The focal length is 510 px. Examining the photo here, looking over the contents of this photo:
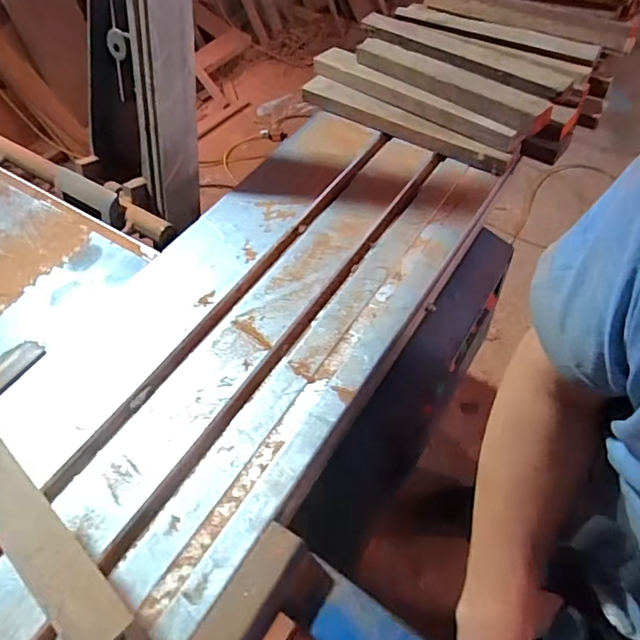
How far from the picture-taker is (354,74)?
89.0cm

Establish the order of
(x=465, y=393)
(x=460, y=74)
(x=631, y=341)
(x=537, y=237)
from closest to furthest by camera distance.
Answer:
(x=631, y=341)
(x=460, y=74)
(x=465, y=393)
(x=537, y=237)

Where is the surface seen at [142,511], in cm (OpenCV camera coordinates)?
(-18.6, 19.8, 55.6)

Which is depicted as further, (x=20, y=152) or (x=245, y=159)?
(x=245, y=159)

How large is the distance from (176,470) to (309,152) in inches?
21.88

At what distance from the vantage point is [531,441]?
0.39 metres

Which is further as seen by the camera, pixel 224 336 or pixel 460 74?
pixel 460 74

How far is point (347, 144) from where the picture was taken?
884 millimetres

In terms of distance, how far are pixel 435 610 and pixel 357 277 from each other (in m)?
0.97

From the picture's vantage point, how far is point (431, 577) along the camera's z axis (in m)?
1.25

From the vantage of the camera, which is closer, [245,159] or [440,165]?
[440,165]

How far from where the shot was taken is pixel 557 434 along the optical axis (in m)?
0.38

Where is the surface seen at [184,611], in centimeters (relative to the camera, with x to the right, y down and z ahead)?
(-12.5, 26.9, 50.1)

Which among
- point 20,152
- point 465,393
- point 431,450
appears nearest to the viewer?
point 20,152

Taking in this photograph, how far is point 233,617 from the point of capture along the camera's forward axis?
1.621ft

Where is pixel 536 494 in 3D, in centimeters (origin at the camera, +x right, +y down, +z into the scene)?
(16.6, 13.2, 39.4)

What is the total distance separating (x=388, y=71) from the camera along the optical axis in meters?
0.86

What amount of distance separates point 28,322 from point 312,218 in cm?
42.7

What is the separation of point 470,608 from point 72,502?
414mm

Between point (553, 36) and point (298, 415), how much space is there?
0.83 meters

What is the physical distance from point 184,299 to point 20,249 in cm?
29.8

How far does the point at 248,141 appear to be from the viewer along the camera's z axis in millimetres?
2257

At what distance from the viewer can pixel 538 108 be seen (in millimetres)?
734
